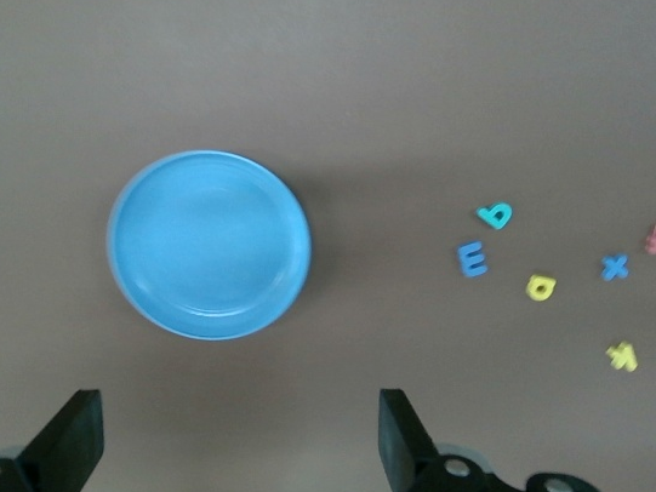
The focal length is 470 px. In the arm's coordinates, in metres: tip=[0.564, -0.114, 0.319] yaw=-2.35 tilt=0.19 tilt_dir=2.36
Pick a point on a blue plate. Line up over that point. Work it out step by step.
Blue plate: at (210, 240)
Spot straight below the gripper: (261, 195)
Gap right in the image ≈ -0.053 m
Gap up in the image ≈ -0.047 m
Image right, in the arm's axes = (cos(yaw), sin(yaw)) = (cos(-2.35), sin(-2.35)) = (-0.703, -0.711)
Image up, in the arm's axes = (-sin(yaw), cos(yaw)) = (0.711, -0.703)
Move = gap right × image right + gap up × image up = -0.053 × (-0.703, -0.711) + (-0.047) × (0.711, -0.703) = (0.004, 0.071) m
Target = tip + move = (0.564, -0.114) + (0.004, 0.071) = (0.568, -0.043) m
Length of the move = √(0.004² + 0.071²) = 0.071 m
Lined up to begin with (within 0.02 m)? 0.071 ≥ 0.02, so no
